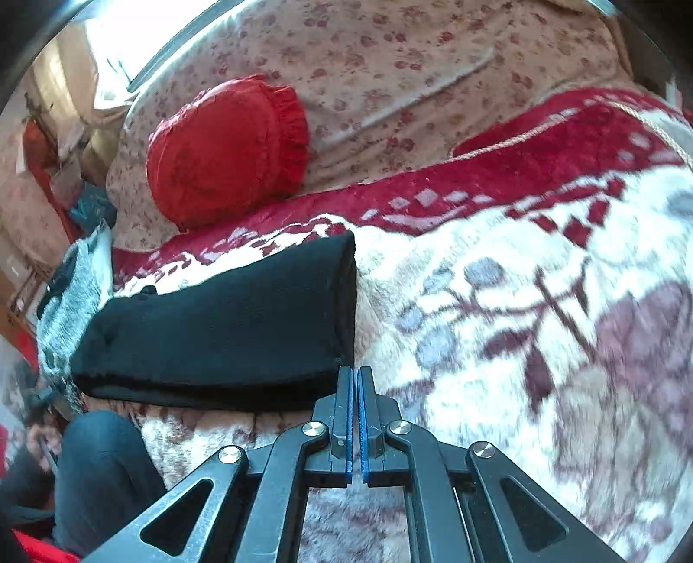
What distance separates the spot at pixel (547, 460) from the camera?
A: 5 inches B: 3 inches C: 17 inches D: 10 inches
B
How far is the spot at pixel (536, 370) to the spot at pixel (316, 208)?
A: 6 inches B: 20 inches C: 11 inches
C
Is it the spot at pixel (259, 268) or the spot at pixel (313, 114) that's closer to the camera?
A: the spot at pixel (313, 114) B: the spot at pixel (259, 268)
B
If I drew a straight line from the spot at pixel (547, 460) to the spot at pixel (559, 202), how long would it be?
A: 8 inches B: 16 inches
A
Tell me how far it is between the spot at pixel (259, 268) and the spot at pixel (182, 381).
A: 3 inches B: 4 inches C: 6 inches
B
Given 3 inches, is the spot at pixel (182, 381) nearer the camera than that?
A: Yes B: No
B
